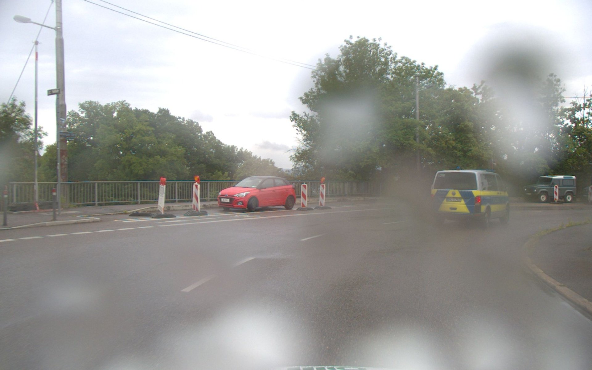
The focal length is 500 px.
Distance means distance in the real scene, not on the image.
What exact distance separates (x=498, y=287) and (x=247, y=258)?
4.50 meters

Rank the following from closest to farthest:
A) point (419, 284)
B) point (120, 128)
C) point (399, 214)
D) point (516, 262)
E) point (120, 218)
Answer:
point (419, 284)
point (516, 262)
point (120, 218)
point (399, 214)
point (120, 128)

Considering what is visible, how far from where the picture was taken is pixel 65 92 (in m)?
20.8

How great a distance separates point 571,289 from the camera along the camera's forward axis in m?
7.17

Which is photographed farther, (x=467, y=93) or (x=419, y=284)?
(x=467, y=93)

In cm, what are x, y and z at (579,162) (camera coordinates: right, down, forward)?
(2394, -157, 4281)

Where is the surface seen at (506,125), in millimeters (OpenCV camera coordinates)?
(18599, -4915, 45043)

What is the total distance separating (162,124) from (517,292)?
243ft

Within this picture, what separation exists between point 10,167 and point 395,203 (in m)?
26.7

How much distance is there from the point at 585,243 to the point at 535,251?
2.52m

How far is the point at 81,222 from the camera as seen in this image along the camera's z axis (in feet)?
50.0

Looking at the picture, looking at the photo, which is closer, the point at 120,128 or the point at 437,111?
the point at 437,111

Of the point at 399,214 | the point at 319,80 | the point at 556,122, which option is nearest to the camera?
the point at 399,214

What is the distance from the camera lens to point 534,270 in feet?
29.8

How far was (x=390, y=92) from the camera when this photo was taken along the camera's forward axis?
42.8 metres

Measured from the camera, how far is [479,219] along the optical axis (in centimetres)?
1688

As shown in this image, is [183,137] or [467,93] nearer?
[467,93]

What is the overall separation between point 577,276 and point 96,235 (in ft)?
34.6

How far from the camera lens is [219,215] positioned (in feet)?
63.4

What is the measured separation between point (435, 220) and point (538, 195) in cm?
2405

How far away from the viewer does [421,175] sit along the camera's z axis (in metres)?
39.8

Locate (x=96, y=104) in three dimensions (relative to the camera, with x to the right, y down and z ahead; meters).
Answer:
(-29.07, -10.58, 70.94)

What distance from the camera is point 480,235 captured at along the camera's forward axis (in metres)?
16.0
